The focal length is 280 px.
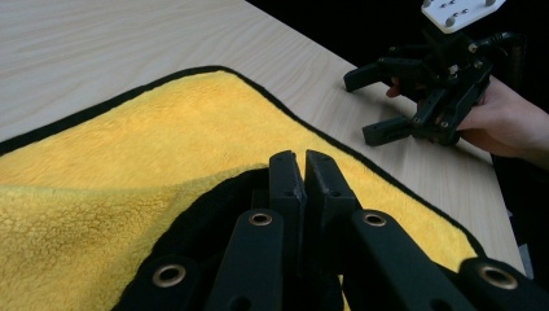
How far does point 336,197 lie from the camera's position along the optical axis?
0.077 m

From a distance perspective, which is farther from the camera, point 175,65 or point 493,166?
point 493,166

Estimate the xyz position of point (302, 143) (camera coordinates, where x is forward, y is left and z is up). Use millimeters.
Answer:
(241, -24, 11)

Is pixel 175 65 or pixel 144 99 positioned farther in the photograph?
pixel 175 65

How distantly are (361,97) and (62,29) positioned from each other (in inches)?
12.16

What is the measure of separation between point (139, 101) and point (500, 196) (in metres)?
0.375

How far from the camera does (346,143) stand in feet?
0.888

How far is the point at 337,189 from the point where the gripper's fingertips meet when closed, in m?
0.034

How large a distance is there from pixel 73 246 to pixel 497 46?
0.325 metres

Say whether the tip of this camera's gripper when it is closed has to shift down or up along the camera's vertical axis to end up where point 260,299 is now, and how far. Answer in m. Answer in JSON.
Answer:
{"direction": "down", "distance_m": 0.017}

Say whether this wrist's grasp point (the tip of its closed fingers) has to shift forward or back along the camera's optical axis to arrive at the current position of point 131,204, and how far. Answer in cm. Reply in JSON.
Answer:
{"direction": "forward", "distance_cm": 2.3}

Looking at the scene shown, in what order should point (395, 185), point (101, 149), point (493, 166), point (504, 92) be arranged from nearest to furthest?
1. point (101, 149)
2. point (395, 185)
3. point (504, 92)
4. point (493, 166)

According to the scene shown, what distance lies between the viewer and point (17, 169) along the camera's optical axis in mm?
144

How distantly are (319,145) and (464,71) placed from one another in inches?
5.90

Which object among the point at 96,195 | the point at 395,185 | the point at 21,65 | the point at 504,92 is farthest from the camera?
the point at 504,92

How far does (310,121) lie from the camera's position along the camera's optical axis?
0.275 m

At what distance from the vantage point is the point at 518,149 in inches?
11.66

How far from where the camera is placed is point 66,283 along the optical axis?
0.312 feet

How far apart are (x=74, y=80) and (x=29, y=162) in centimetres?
7.6

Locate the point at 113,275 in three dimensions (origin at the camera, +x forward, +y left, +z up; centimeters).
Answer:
(10.1, 5.8, -4.3)

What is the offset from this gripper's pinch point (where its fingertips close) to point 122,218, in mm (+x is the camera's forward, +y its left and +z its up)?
(13, 79, -21)

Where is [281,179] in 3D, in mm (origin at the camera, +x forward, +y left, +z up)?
(89, -2, -7)

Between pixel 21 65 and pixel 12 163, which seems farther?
pixel 21 65

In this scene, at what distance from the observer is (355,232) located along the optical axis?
0.221 ft

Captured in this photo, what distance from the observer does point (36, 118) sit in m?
0.168

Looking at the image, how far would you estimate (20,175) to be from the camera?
143mm

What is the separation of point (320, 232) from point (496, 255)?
0.246m
